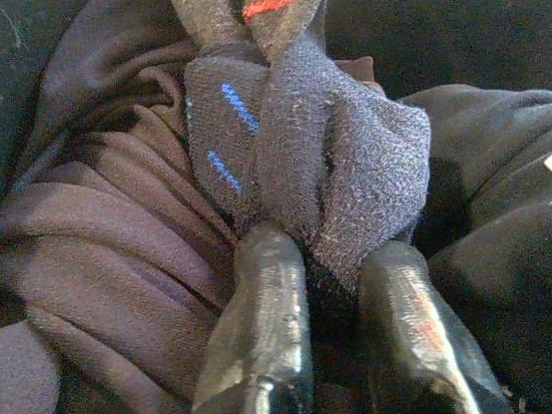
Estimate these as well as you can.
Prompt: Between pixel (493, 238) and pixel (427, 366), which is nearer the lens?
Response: pixel (427, 366)

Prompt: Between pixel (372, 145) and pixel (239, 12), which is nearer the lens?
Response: pixel (372, 145)

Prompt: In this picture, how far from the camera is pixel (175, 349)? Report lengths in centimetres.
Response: about 8 cm

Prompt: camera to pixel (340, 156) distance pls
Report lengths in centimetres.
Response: about 8 cm

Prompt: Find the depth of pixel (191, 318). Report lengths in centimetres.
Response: about 9 cm

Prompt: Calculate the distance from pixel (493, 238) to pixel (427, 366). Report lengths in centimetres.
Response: about 5 cm

